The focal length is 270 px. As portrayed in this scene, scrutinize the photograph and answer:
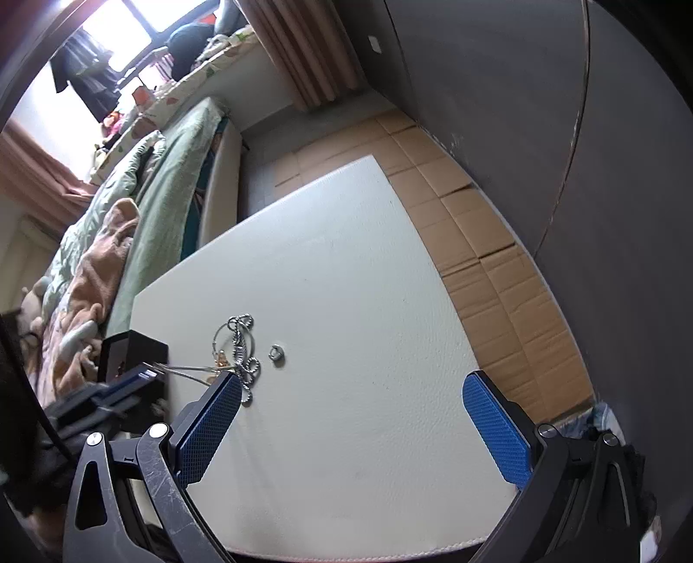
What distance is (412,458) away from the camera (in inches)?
5.71

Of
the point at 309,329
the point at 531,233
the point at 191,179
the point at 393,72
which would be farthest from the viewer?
the point at 393,72

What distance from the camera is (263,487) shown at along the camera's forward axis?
6.61 inches

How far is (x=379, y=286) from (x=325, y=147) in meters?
1.123

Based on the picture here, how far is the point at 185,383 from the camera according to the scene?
0.238m

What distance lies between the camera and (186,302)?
287 mm

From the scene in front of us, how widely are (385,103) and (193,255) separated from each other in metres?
1.296

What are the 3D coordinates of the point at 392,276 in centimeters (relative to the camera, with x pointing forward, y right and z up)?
(20.2, 3.2, 1.6)

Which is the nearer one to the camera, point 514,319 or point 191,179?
point 514,319

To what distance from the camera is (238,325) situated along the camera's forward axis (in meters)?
0.242

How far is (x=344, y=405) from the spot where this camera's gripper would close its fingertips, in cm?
6.2

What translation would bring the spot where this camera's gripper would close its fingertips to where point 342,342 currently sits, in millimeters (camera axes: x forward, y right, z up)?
(68, -7, 3)

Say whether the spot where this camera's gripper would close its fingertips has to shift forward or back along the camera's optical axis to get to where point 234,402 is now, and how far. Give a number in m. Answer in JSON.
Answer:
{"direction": "back", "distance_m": 0.031}

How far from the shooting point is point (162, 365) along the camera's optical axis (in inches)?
10.03

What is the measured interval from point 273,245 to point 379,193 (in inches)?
4.72

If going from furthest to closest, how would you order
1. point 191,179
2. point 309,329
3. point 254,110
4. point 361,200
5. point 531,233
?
point 254,110 > point 191,179 > point 531,233 > point 361,200 > point 309,329

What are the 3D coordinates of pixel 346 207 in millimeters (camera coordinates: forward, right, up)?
(249, -4, 88)

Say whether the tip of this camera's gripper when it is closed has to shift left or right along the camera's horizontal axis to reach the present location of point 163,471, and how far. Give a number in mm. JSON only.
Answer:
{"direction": "left", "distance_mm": 50}

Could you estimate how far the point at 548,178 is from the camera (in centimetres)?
38.3

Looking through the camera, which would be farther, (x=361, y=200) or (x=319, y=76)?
(x=319, y=76)

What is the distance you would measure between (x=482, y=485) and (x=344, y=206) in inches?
10.17

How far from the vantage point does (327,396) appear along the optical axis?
0.185 meters

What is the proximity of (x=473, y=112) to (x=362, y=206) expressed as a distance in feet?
1.865

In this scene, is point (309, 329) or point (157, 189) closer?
point (309, 329)

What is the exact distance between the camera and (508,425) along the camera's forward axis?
0.224 ft

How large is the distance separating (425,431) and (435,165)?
0.897m

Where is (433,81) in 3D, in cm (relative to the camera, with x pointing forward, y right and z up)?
(59.2, 25.6, 67.1)
